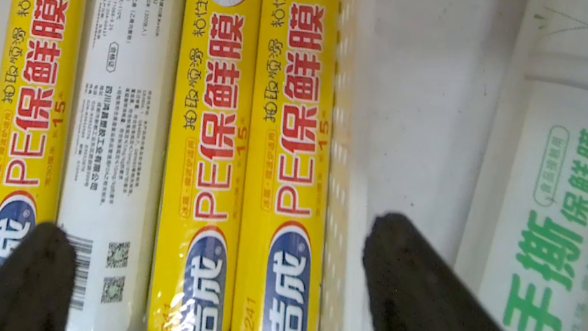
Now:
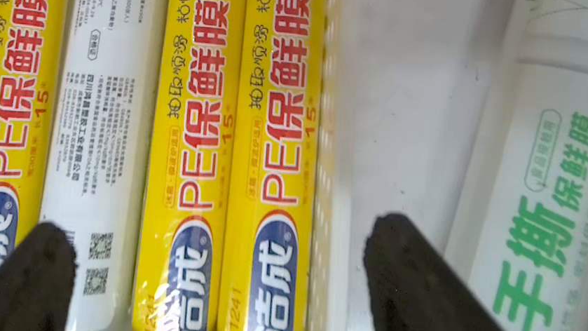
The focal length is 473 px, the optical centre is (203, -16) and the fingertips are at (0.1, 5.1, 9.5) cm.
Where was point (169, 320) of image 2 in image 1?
[185, 329]
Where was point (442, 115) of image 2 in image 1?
[452, 129]
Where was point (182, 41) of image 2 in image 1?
[198, 54]
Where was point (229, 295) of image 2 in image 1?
[243, 304]
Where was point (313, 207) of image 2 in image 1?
[326, 219]
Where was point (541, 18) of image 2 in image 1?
[549, 36]
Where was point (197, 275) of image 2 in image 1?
[212, 285]
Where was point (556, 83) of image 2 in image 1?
[564, 100]
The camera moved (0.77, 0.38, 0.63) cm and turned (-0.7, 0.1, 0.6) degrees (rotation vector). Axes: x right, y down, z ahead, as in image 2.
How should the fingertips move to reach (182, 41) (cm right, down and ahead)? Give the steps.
Same point in image 1: (198, 54)
Lens distortion: small
Without the rotation = (198, 54) rotated by (0.7, -0.1, -0.6) degrees = (198, 48)
Shift in x = 198 - 182 = 16 px
Pixels from centre = 198 - 203 = -5 px
Depth = (focal length * move right - pixels from centre * move ahead) / shift = (473 * 0.77 - (-5) * 0.63) / 16 = (364.21 - (-3.15)) / 16 = 367.36 / 16 = 23.0 cm
Right of the camera ≈ -1.0 cm
Down from the camera ≈ 2.5 cm
Offset = (right, down, depth) - fingertips = (-1.0, 2.5, 23.0) - (0.1, 5.1, 9.5) = (-1.1, -2.6, 13.5) cm
If I closed now, would that point be between the fingertips? no
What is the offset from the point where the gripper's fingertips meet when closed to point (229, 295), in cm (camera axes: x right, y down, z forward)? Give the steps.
Same point in image 1: (243, 304)
Lens distortion: small
Without the rotation = (243, 304) rotated by (0.7, -0.1, -0.6) degrees = (245, 295)
Shift in x = 245 - 229 = 16 px
Pixels from centre = 245 - 203 = 42 px
Depth = (focal length * move right - pixels from centre * move ahead) / shift = (473 * 0.77 - 42 * 0.63) / 16 = (364.21 - 26.46) / 16 = 337.75 / 16 = 21.1 cm
Right of the camera ≈ 1.2 cm
Down from the camera ≈ 13.0 cm
Offset = (right, down, depth) - fingertips = (1.2, 13.0, 21.1) - (0.1, 5.1, 9.5) = (1.1, 7.9, 11.6) cm
If I closed now, would that point be between the fingertips? no
